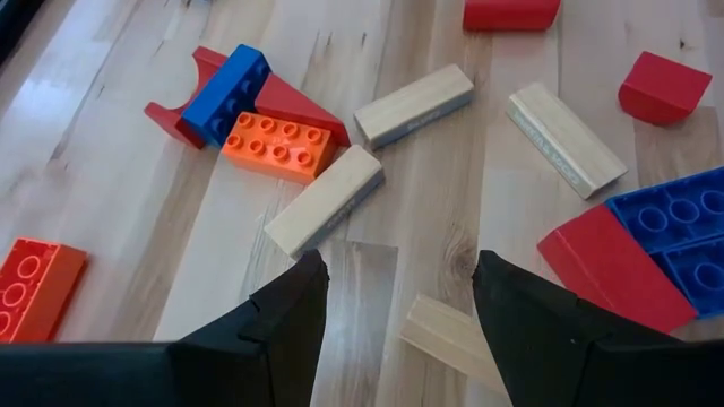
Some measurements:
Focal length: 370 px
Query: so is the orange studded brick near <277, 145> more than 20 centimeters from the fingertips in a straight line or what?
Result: Nope
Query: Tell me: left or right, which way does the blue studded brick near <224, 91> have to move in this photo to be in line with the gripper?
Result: Right
